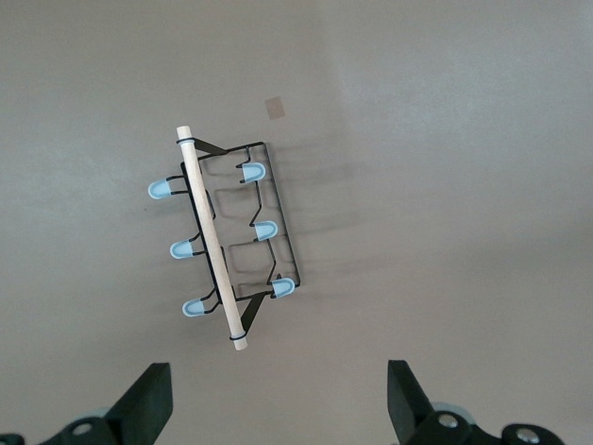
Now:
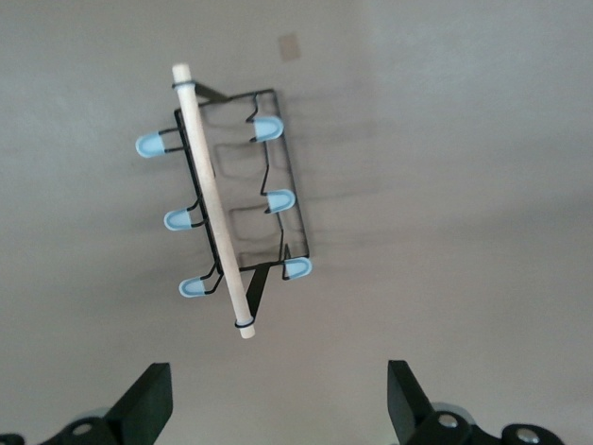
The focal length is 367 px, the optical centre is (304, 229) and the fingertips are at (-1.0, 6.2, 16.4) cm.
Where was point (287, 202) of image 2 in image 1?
[272, 231]
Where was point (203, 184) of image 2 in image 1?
[201, 218]
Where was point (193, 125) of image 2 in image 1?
[193, 170]
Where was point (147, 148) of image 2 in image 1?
[157, 192]
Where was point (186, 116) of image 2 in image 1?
[187, 164]
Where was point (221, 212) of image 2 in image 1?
[216, 240]
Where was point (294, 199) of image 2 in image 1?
[278, 229]
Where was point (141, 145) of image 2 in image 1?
[152, 190]
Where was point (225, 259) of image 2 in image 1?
[220, 280]
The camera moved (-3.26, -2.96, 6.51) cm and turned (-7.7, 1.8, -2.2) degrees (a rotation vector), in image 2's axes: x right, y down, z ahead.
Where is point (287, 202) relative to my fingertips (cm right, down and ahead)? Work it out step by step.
In image 1: (272, 231)
Lens distortion: small
Corrected for the turn = (272, 231) rotated by (7.7, -1.8, 2.2) degrees = (261, 180)
Parallax in x = 261 - 287 = -26 px
Pixels from centre = 261 - 304 = -43 px
Depth = (focal length * move right - pixels from centre * move ahead) / parallax = (367 * (-3.26) - (-43) * 6.51) / (-26) = (-1196.42 - (-279.93)) / (-26) = -916.49 / (-26) = 35.2 cm
Right of the camera = (x - centre x) * depth / focal length = (287 - 304) * 35.2 / 367 = -1.6 cm
Down from the camera = (y - centre y) * depth / focal length = (202 - 229) * 35.2 / 367 = -2.6 cm
From the fingertips = (right, down, depth) - fingertips = (-1.6, -2.6, 35.2) - (-1.0, 6.2, 16.4) = (-0.6, -8.8, 18.8) cm
Between the fingers? no
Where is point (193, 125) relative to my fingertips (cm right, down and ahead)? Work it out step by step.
In image 1: (193, 170)
Lens distortion: small, but the point shifts too little to triangulate reliably
Depth by eye: about 30.2 cm
Right of the camera: about -9.2 cm
Down from the camera: about -8.7 cm
From the fingertips = (right, down, depth) - fingertips = (-9.2, -8.7, 30.2) - (-1.0, 6.2, 16.4) = (-8.2, -14.9, 13.8) cm
Between the fingers? no
